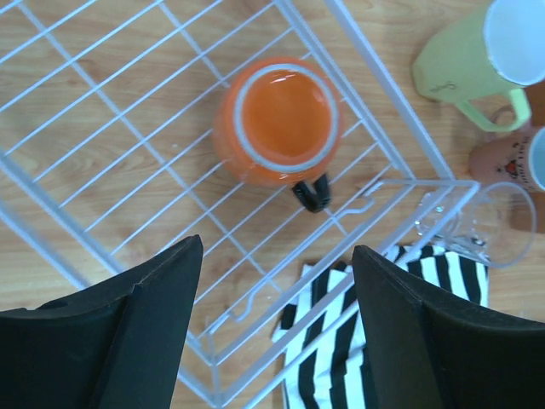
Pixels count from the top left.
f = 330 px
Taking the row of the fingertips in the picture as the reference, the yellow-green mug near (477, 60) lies above it.
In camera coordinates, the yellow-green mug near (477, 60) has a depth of 28.5cm.
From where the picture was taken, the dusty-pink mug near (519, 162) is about 33.4cm away.
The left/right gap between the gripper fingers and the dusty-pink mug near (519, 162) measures 24.3cm to the right.
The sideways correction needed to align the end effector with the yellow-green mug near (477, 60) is 16.9cm to the right.
